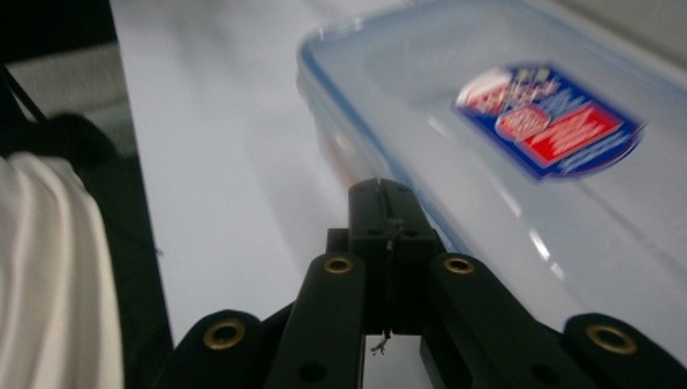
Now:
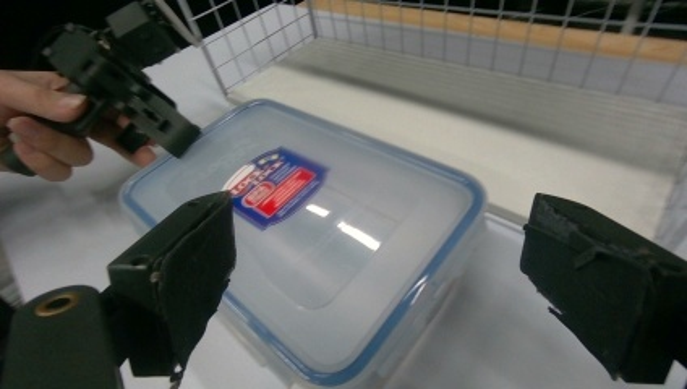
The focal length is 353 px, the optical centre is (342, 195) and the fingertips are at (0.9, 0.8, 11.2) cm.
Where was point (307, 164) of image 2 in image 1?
[601, 103]
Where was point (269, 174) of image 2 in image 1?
[538, 97]
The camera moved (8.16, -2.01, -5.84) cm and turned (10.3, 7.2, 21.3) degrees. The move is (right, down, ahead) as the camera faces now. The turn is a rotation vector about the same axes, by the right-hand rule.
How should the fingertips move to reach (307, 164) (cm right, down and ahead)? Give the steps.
Match in image 1: (601, 103)
Lens distortion: small
Corrected for the turn = (601, 103) rotated by (-10.3, -7.2, -21.3) degrees = (496, 102)
Shift in x = 496 - 307 = 189 px
Pixels from centre = 496 - 342 = 154 px
Depth = (focal length * move right - pixels from centre * move ahead) / shift = (353 * 8.16 - 154 * (-5.84)) / 189 = (2880.48 - (-899.36)) / 189 = 3779.84 / 189 = 20.0 cm
Right of the camera = (x - centre x) * depth / focal length = (307 - 342) * 20.0 / 353 = -2.0 cm
Down from the camera = (y - centre y) * depth / focal length = (164 - 195) * 20.0 / 353 = -1.8 cm
Offset = (right, down, depth) - fingertips = (-2.0, -1.8, 20.0) - (0.9, 0.8, 11.2) = (-2.9, -2.6, 8.8) cm
If I closed now, would that point be between the fingertips? no
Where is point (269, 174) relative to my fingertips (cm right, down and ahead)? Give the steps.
Match in image 1: (538, 97)
Lens distortion: small
Corrected for the turn = (538, 97) rotated by (-10.3, -7.2, -21.3) degrees = (445, 115)
Shift in x = 445 - 269 = 176 px
Pixels from centre = 445 - 342 = 103 px
Depth = (focal length * move right - pixels from centre * move ahead) / shift = (353 * 8.16 - 103 * (-5.84)) / 176 = (2880.48 - (-601.52)) / 176 = 3482 / 176 = 19.8 cm
Right of the camera = (x - centre x) * depth / focal length = (269 - 342) * 19.8 / 353 = -4.1 cm
Down from the camera = (y - centre y) * depth / focal length = (174 - 195) * 19.8 / 353 = -1.2 cm
Offset = (right, down, depth) - fingertips = (-4.1, -1.2, 19.8) - (0.9, 0.8, 11.2) = (-5.0, -2.0, 8.6) cm
If I closed now, would that point be between the fingertips? no
